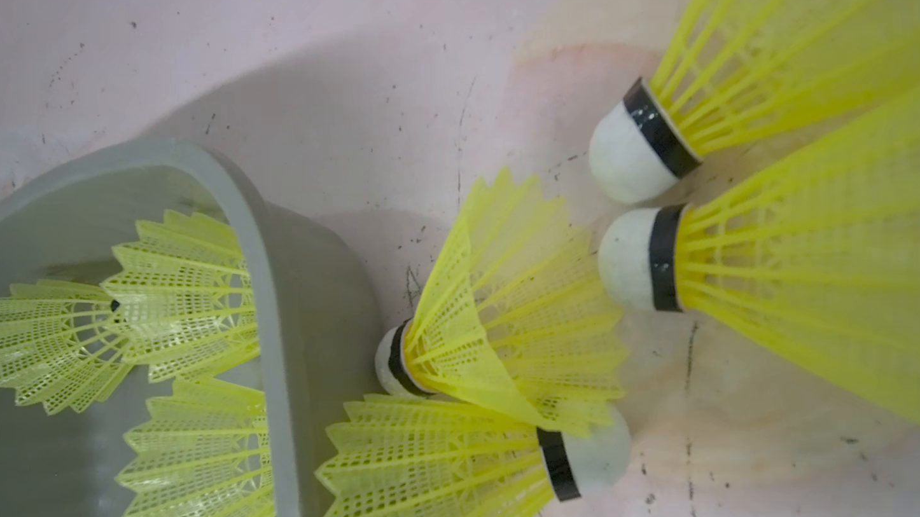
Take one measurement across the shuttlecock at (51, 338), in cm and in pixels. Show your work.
Real span ≈ 6.0 cm
Edge pixels: (44, 280), (61, 410)
Span in the image = √((61 − 44)² + (410 − 280)²) = 131 px
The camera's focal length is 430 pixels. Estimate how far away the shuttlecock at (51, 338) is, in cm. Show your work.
Depth = focal length × real span ÷ span in the image = 430 × 6.0 ÷ 131 = 19.7 cm
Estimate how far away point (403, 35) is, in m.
0.165
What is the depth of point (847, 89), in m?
0.078
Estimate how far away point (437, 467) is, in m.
0.115
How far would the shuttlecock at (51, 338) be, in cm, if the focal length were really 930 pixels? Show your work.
Depth = focal length × real span ÷ span in the image = 930 × 6.0 ÷ 131 = 42.6 cm
